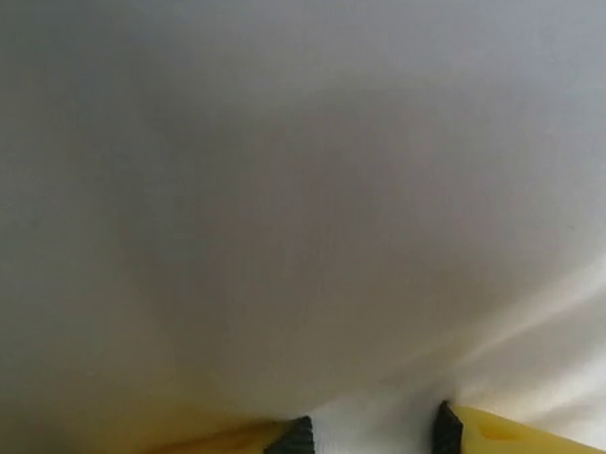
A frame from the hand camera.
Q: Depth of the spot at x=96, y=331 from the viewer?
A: 7.6 cm.
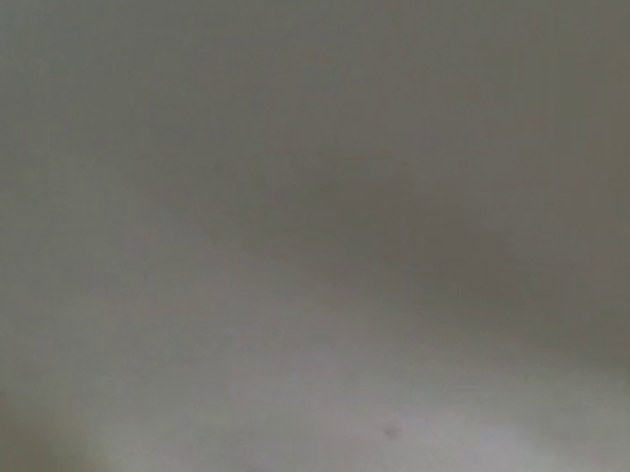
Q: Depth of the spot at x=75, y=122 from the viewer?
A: 9.5 cm.
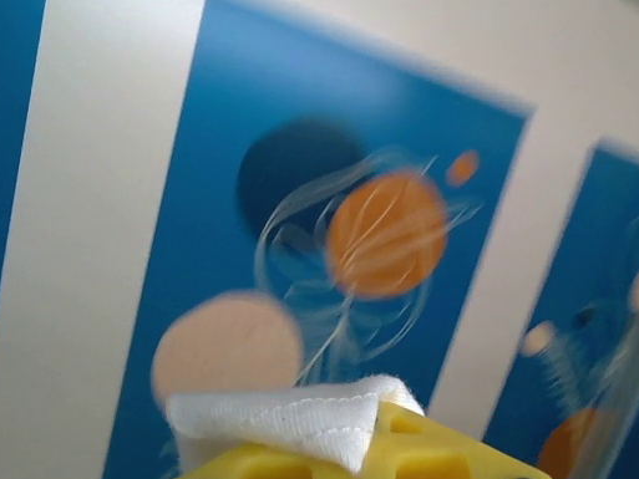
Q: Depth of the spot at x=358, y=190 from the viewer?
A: 57.1 cm.
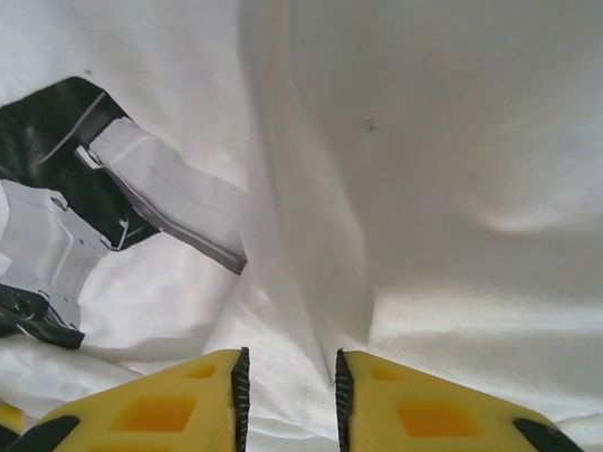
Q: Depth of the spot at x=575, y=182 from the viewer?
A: 9.5 cm.
